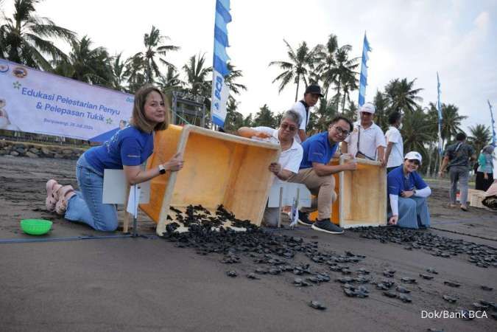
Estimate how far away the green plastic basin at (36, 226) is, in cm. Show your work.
Edges: (20, 225), (52, 226)
Real span ≈ 25.2 cm
Apparent span = √((52 − 20)² + (226 − 225)²) = 32 px
Focal length ≈ 360 px
Depth = focal length × real span / apparent span = 360 × 25.2 / 32 = 283.5 cm
